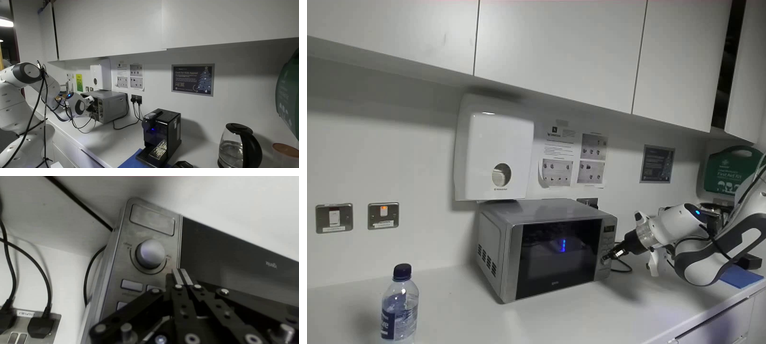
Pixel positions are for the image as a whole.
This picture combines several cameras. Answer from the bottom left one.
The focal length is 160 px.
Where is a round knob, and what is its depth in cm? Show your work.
Location: (151, 253)
Edges: (138, 264), (161, 244)
Apparent size = sqrt((161 - 138)**2 + (264 - 244)**2) = 30 px
Actual size ~ 3.3 cm
Depth = focal length * actual size / apparent size = 160 * 3.3 / 30 = 17.6 cm
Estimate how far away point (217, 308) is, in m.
0.094
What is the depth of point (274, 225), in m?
0.237
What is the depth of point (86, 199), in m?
0.235
